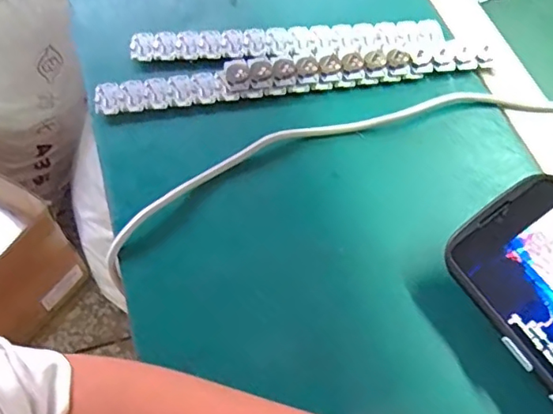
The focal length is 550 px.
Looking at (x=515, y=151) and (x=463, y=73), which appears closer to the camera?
(x=515, y=151)

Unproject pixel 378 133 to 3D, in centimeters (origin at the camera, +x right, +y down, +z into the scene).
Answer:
(7.6, -5.5, 40.8)

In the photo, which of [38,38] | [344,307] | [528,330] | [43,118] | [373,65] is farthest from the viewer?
[43,118]

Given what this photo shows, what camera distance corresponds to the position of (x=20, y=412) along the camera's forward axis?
23.1 centimetres

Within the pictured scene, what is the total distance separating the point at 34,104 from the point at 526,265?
0.88m

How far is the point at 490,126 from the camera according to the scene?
1.341 feet

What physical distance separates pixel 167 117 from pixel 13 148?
72.8 centimetres

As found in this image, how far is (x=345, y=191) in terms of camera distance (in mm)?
387

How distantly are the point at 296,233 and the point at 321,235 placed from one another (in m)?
0.02

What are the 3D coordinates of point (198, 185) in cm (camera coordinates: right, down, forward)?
(-5.5, -1.5, 38.4)

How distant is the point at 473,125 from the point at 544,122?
60mm

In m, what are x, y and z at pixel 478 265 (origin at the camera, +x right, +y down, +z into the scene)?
(0.120, 0.035, 0.325)

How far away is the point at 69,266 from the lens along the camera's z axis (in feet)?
3.29

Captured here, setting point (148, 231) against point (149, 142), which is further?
point (149, 142)

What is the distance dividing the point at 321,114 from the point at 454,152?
0.334 feet

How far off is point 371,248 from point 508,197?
3.60 inches

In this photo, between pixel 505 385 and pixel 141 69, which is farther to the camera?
pixel 141 69

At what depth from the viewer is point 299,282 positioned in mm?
363

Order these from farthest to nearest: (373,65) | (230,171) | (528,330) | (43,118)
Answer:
(43,118), (373,65), (230,171), (528,330)

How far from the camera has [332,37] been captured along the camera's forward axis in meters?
0.45

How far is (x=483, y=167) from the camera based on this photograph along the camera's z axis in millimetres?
386

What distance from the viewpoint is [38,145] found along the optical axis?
104.1 centimetres

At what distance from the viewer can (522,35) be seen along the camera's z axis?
47.9 cm
